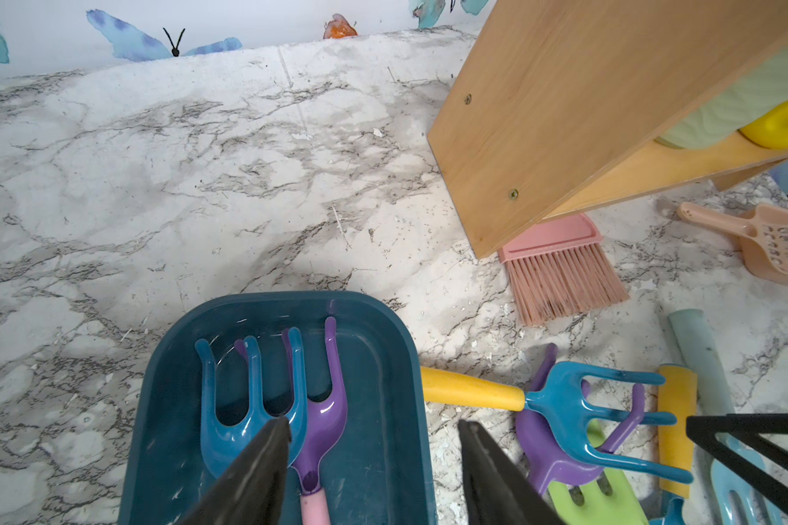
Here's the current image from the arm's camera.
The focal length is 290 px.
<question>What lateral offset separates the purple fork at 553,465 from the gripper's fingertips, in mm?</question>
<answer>142 millimeters to the right</answer>
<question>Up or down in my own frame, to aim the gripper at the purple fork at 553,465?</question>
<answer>Down</answer>
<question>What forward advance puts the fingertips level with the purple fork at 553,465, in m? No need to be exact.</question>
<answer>About 0.08 meters</answer>
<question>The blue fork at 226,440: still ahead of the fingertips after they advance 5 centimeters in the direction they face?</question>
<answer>Yes</answer>
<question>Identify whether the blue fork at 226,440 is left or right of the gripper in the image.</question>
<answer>Left</answer>
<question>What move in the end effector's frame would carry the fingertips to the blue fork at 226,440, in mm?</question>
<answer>94 millimeters to the left, 91 millimeters down and 60 millimeters forward</answer>
